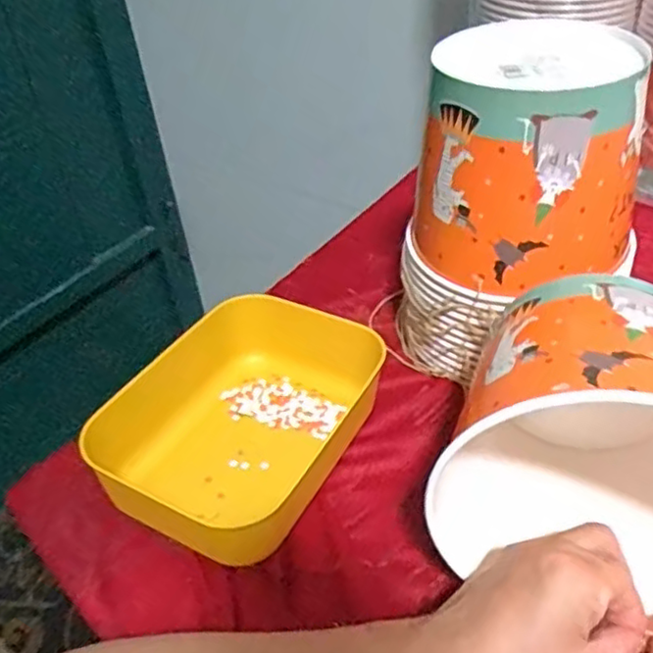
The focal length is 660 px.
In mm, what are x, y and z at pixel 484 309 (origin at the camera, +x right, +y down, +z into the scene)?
(106, -12, 443)

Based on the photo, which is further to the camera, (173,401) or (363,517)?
(173,401)

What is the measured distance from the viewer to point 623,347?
0.310 metres

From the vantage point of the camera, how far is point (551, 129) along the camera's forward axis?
1.234ft

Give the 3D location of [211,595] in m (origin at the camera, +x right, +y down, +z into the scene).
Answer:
(-0.066, 0.154, 0.377)

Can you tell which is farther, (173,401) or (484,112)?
(173,401)

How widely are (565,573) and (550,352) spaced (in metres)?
0.101

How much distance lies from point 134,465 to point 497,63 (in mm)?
363

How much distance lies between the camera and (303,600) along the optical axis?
14.77 inches

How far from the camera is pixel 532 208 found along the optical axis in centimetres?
40.1

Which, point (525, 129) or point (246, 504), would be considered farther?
point (246, 504)

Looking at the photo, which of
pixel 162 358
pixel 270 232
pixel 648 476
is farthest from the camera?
pixel 270 232

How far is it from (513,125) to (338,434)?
212mm

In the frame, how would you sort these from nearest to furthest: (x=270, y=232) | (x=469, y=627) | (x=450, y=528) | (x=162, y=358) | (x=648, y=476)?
(x=469, y=627), (x=450, y=528), (x=648, y=476), (x=162, y=358), (x=270, y=232)

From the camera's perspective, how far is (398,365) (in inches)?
20.63

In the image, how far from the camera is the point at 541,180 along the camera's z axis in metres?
0.391

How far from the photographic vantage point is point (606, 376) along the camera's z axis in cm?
28.8

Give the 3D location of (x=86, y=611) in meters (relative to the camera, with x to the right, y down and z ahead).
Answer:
(-0.137, 0.163, 0.377)

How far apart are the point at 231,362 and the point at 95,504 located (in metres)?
0.148

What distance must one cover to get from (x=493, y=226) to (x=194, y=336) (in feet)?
0.742

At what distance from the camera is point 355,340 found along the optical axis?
1.615 ft

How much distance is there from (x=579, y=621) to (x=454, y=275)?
0.762 feet

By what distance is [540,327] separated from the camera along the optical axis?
13.81 inches
